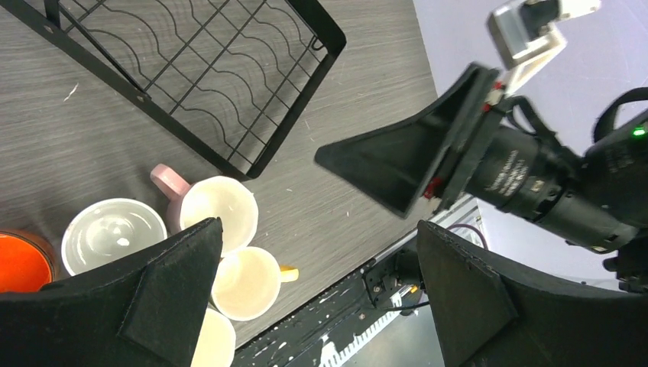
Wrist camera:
The direction the pink cup must move sideways to be horizontally centred in the image is right.
From the dish rack near (219, 64), the jaws are off to the right as seen in the photo.
Sliding the pink cup over to the dish rack near (219, 64) would move it in the image in this vertical direction: up.
